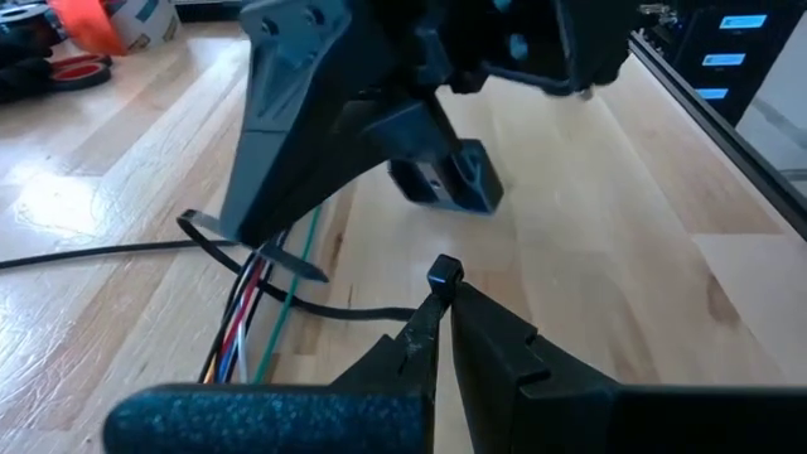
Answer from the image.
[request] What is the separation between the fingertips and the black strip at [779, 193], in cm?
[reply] ~23.3 cm.
